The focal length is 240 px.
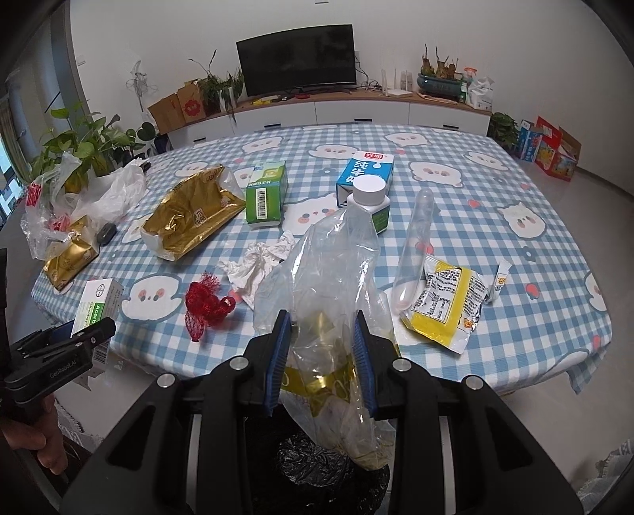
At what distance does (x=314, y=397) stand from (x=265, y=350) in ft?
0.119

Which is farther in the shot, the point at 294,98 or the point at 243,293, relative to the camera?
the point at 294,98

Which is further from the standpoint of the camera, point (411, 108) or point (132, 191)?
point (411, 108)

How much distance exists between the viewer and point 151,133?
1.264 metres

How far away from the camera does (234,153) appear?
1.710 feet

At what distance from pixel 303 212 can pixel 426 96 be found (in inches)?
56.91

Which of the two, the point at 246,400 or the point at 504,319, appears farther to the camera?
the point at 504,319

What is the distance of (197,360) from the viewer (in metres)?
0.213

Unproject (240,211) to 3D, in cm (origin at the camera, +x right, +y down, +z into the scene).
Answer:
(-13.0, -7.2, 36.2)

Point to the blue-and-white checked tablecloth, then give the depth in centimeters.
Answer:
(495, 190), 35.2 centimeters

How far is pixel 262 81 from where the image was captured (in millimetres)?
1259

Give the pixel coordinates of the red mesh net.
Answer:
(206, 309)

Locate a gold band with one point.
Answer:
(321,384)

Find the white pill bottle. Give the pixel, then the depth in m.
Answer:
(370, 202), 0.260 m

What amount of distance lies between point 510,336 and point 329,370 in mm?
219

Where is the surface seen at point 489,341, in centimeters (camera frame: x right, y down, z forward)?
(16.9, 8.5, 19.5)

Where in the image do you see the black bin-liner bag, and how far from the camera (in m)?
[317, 464], 0.449 m

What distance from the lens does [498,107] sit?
4.038ft

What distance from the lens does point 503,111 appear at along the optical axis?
1.244m

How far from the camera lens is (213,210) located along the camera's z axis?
34.3 centimetres

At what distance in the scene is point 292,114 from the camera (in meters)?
1.330

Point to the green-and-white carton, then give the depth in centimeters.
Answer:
[266,194], 31.4 centimeters

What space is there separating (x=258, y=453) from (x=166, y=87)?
2.279 m
